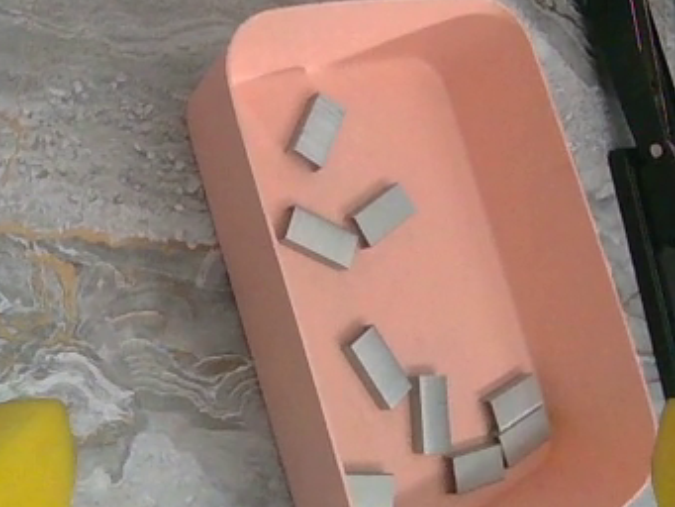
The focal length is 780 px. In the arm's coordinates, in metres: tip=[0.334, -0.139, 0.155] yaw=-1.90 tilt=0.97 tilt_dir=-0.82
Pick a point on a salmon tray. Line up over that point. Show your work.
Salmon tray: at (214, 153)
Where the gripper would land: (58, 446)
Error right in the image: about 0.028 m
Error up in the image: about 0.081 m
Image right, in the arm's axes = (cos(yaw), sin(yaw)) = (cos(-1.90), sin(-1.90)) = (-0.323, -0.946)
Image up, in the arm's axes = (-sin(yaw), cos(yaw)) = (0.946, -0.323)
Move = error right * image right + error up * image up = 0.028 * (-0.323, -0.946) + 0.081 * (0.946, -0.323) = (0.068, -0.053) m
Goal = tip + move = (0.334, -0.139) + (0.068, -0.053) = (0.402, -0.192) m
Length of the move = sqrt(0.068^2 + (-0.053)^2) = 0.086 m
Lined up before moving (within 0.02 m)? 0.086 >= 0.02, so no
